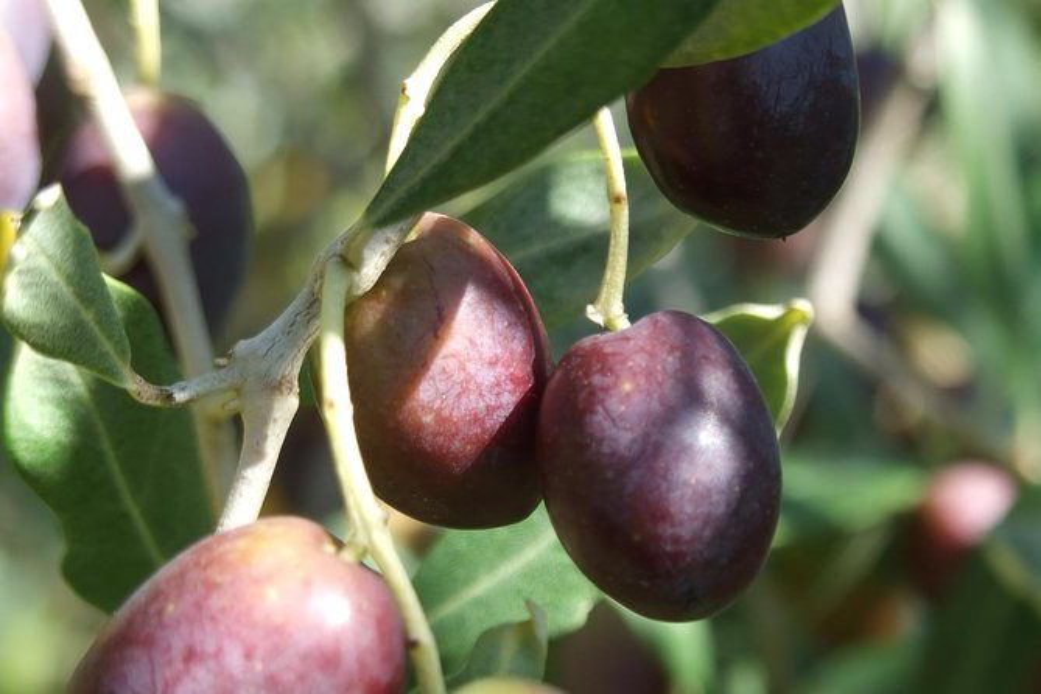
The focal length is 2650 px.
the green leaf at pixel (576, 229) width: 0.5 inches
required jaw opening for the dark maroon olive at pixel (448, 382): 0.5 inches
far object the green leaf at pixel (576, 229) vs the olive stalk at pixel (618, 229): the green leaf
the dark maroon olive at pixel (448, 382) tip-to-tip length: 0.8 inches
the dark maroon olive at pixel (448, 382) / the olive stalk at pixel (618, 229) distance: 0.7 inches
